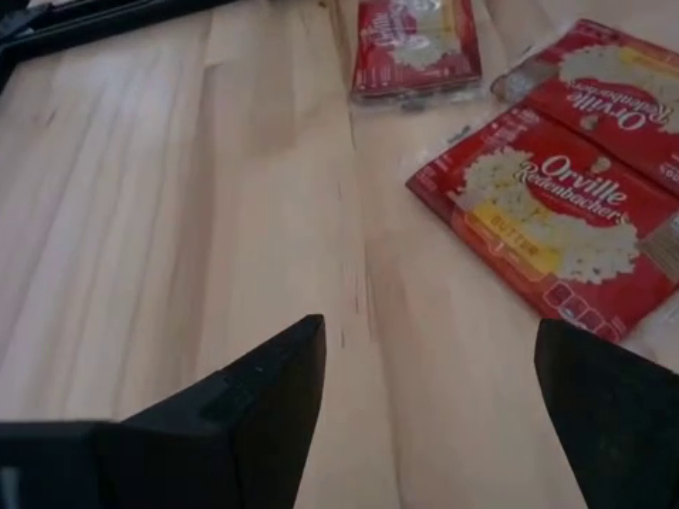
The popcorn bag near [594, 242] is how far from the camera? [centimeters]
Looks like 25.1 centimeters.

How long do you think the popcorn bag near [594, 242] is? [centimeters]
15.9 centimeters.

